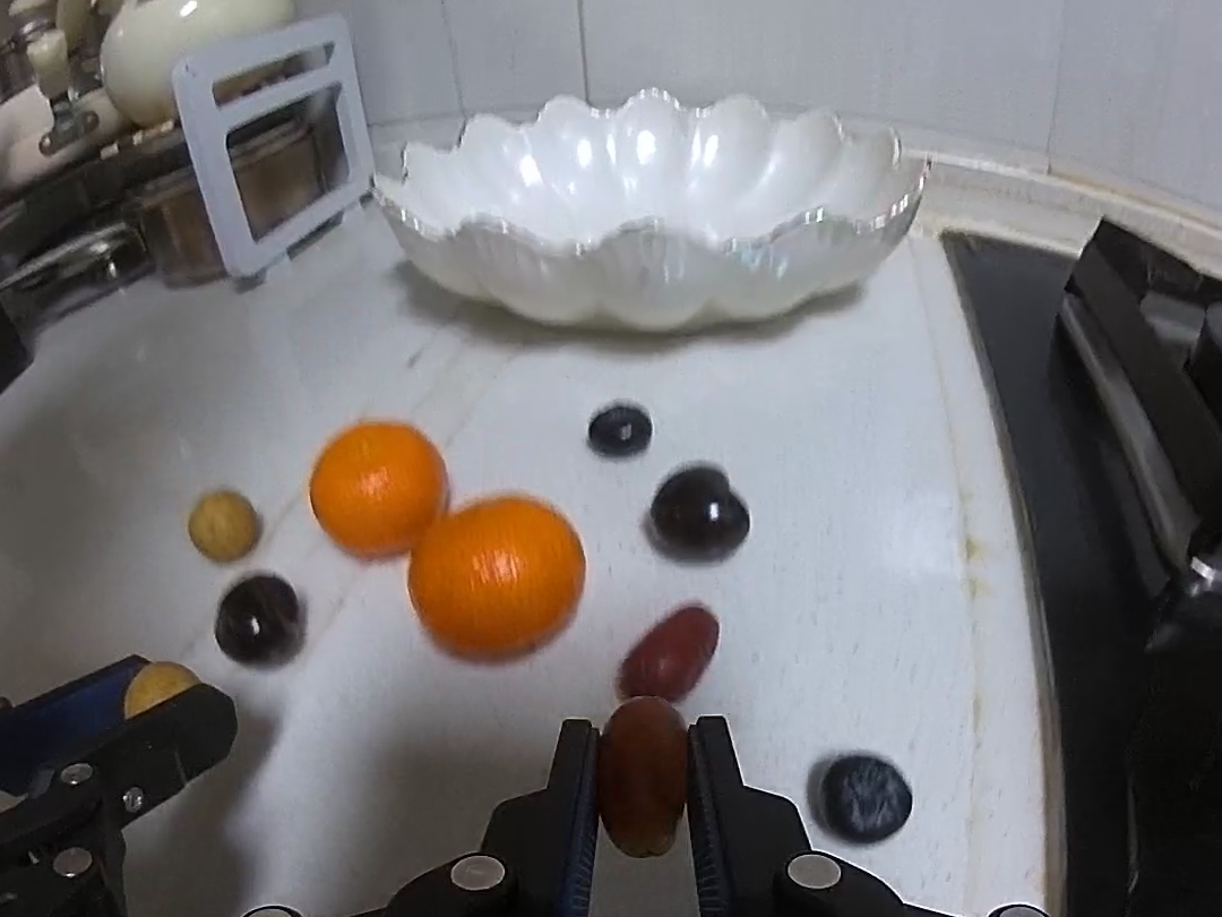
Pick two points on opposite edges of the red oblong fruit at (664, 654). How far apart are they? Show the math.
Actual span ≈ 1.8 cm
Edge pixels: (644, 634), (695, 685)
Apparent span = √((695 - 644)² + (685 - 634)²) = 72 px
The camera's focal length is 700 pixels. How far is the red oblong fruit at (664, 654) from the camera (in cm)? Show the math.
Distance = focal length × actual span / apparent span = 700 × 1.8 / 72 = 17.5 cm
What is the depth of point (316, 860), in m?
0.15
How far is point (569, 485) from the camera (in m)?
0.24
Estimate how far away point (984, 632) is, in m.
0.18
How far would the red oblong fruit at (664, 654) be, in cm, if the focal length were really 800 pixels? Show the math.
Distance = focal length × actual span / apparent span = 800 × 1.8 / 72 = 20.0 cm
